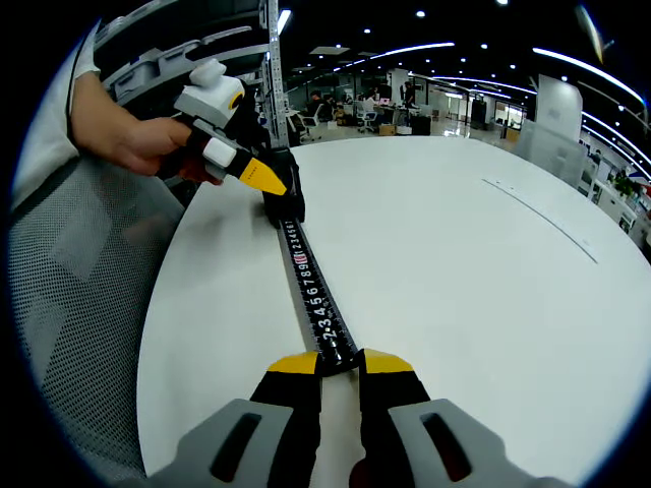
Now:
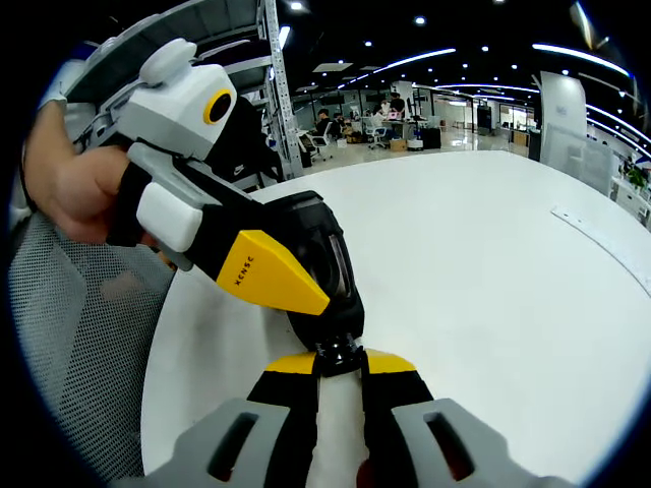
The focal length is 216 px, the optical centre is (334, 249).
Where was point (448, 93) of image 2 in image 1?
[444, 84]
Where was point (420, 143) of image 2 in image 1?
[409, 130]
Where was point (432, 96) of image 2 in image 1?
[428, 85]
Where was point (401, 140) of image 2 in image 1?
[390, 126]
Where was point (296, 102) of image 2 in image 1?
[290, 81]
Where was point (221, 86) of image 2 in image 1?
[239, 91]
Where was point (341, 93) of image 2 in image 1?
[336, 75]
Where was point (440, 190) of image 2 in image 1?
[388, 160]
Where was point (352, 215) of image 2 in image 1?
[315, 172]
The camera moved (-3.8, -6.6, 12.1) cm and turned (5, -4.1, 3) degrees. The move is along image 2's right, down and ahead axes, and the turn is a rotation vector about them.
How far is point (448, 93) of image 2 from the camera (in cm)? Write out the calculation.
Same point in image 1: (444, 84)
Lens distortion: too large to triangulate
Depth by eye: about 415.8 cm
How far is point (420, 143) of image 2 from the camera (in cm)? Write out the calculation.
Same point in image 1: (409, 130)
Lens distortion: too large to triangulate
Depth by eye: about 366.9 cm
